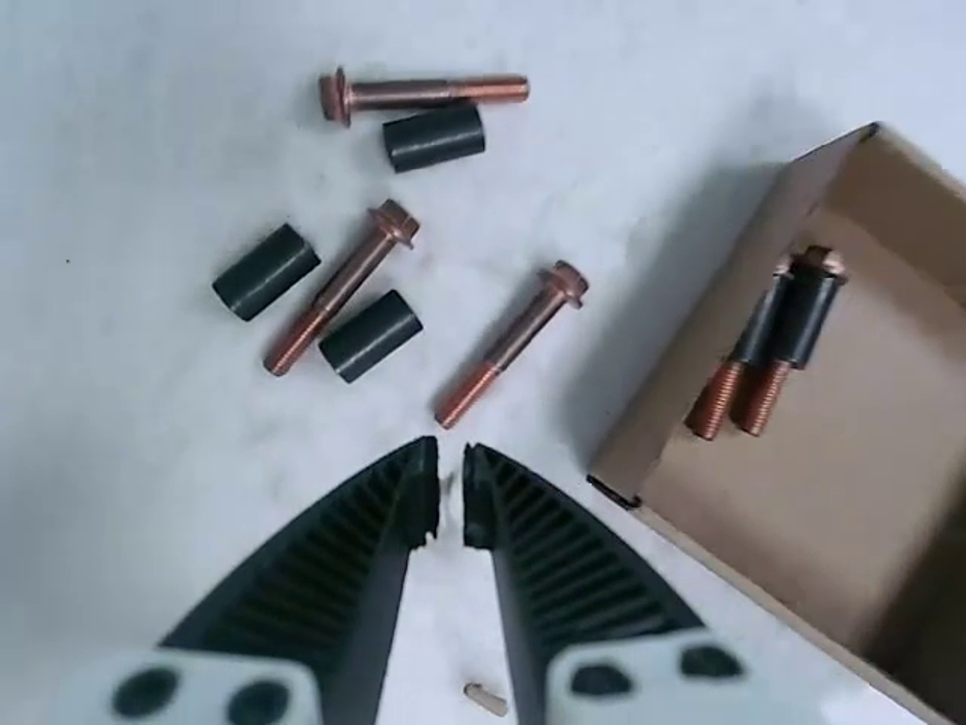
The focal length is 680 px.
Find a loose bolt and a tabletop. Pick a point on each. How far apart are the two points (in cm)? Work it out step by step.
Loose bolt: pixel (512, 345), depth ≈ 24.6 cm
Tabletop: pixel (138, 455), depth ≈ 24.0 cm
Difference across the image ≈ 13.7 cm
Depth difference = 24.6 − 24.0 = 0.6 cm
Total distance = √(difference across the image² + depth difference²) = √(13.7² + 0.6²) = 13.7 cm
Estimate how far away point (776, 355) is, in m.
0.247
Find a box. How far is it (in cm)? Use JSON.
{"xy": [785, 515], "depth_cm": 26.4}
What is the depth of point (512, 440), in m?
0.254
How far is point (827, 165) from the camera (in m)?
0.229
